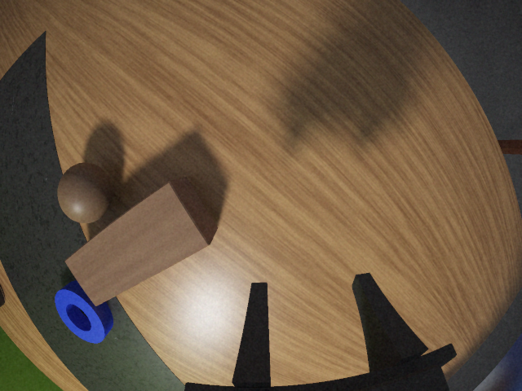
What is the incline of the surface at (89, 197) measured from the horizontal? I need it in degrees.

49 deg

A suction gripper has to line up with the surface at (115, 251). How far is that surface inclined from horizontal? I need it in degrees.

0 deg

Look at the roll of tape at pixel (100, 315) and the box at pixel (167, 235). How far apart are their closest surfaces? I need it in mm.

26 mm

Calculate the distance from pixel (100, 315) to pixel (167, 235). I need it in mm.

125 mm

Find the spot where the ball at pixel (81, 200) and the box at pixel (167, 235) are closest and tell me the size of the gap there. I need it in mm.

9 mm

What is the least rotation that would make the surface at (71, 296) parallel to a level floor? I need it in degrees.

1 deg

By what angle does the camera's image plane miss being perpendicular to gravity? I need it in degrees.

9 deg

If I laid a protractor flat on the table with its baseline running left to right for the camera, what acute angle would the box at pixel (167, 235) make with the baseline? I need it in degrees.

30 deg

